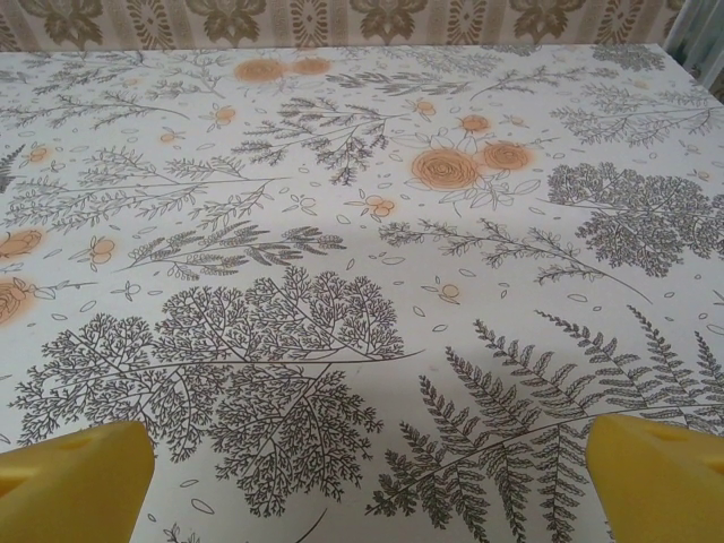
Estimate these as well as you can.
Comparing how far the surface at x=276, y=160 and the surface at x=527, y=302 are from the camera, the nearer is the surface at x=527, y=302.
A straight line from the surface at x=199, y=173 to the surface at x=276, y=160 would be 46 mm long.
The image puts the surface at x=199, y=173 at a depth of 263 mm.
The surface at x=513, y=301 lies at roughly 203 mm from the camera.
